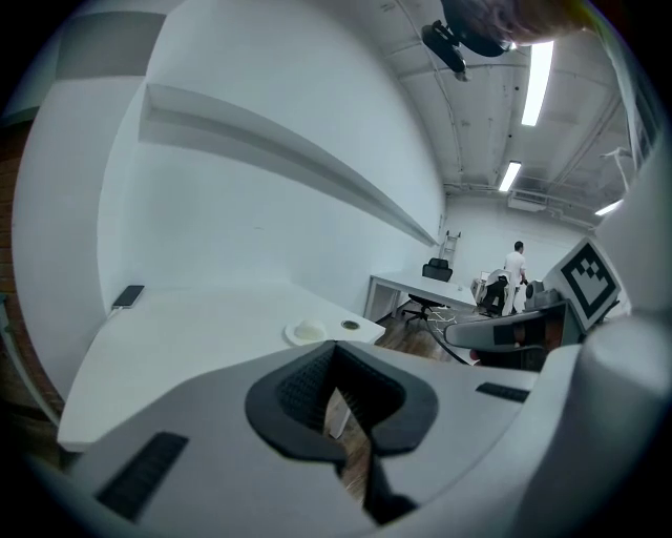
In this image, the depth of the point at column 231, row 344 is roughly 32 cm.
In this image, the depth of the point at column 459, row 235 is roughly 398 cm.
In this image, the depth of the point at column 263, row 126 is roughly 51 cm.
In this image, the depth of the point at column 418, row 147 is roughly 174 cm.
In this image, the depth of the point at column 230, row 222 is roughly 60 cm.
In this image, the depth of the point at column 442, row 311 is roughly 88 cm.
